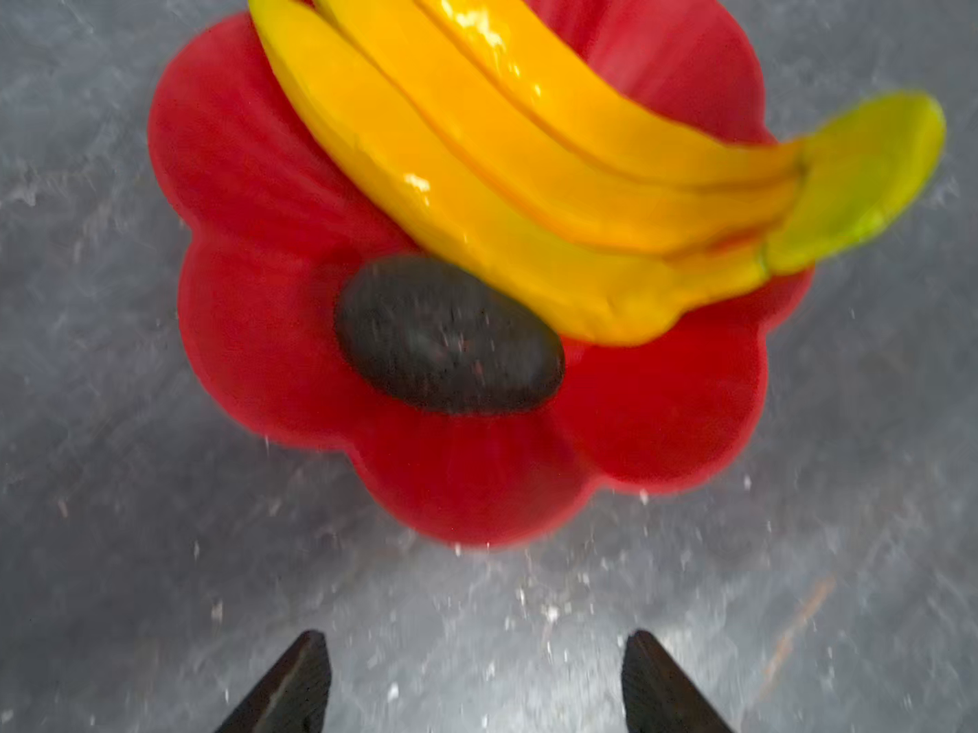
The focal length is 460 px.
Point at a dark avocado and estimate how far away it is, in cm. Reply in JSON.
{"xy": [447, 345], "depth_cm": 15.4}
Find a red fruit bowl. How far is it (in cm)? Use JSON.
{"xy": [246, 179], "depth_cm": 17.6}
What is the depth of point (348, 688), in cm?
18.3
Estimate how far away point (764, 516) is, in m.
0.217
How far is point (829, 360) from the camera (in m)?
0.236
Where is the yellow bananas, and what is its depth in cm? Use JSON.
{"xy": [517, 163], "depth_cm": 18.9}
